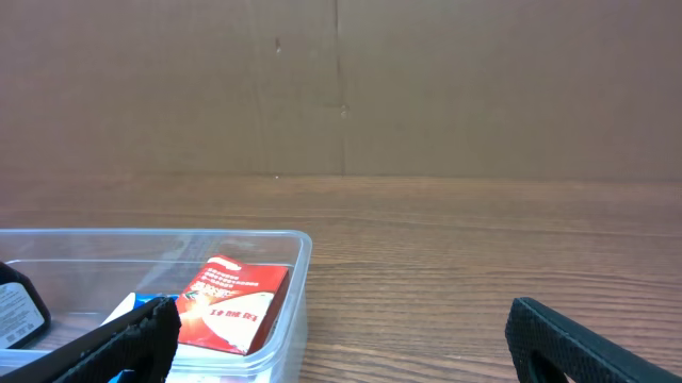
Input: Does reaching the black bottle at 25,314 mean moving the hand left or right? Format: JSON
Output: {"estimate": "left"}
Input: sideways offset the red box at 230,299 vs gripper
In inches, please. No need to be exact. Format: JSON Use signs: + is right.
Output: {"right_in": -3}
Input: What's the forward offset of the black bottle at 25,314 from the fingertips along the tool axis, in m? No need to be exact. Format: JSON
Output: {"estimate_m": 0.16}
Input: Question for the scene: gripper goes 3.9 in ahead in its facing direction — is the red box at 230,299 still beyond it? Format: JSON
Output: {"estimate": true}
